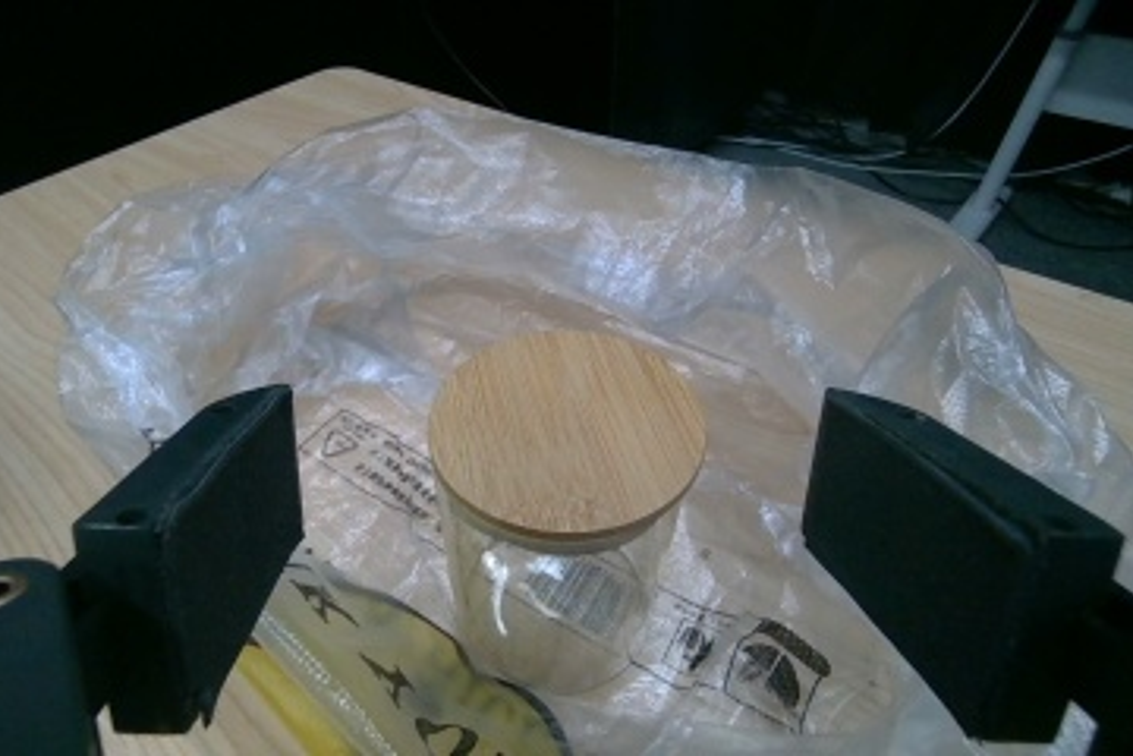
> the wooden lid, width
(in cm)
Around 6.5 centimeters.
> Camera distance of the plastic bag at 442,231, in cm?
Around 27.6 centimeters.
